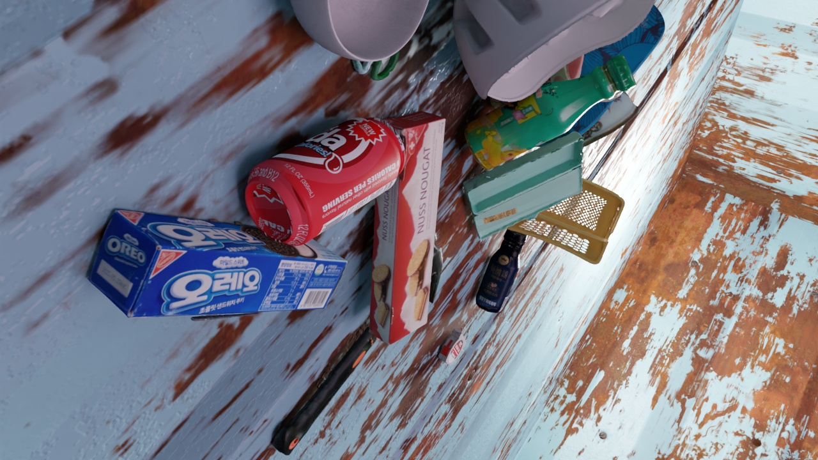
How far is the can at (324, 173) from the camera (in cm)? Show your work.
Endpoints: (253, 221), (396, 133)
True size ≈ 14.8 cm
Size in the image = √((396 - 253)² + (221 - 133)²) = 168 px
Focal length ≈ 590 px
Depth = focal length × true size / size in the image = 590 × 14.8 / 168 = 52.0 cm
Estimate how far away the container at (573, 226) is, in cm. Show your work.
Endpoints: (510, 226), (599, 262)
True size ≈ 16.6 cm
Size in the image = √((599 - 510)² + (262 - 226)²) = 96 px
Depth = focal length × true size / size in the image = 590 × 16.6 / 96 = 102.0 cm
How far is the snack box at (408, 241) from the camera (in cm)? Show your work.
Endpoints: (414, 113), (396, 341)
True size ≈ 26.6 cm
Size in the image = √((414 - 396)² + (341 - 113)²) = 229 px
Depth = focal length × true size / size in the image = 590 × 26.6 / 229 = 68.5 cm
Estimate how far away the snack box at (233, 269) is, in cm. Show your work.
Endpoints: (94, 258), (334, 291)
True size ≈ 20.0 cm
Size in the image = √((334 - 94)² + (291 - 258)²) = 242 px
Depth = focal length × true size / size in the image = 590 × 20.0 / 242 = 48.8 cm
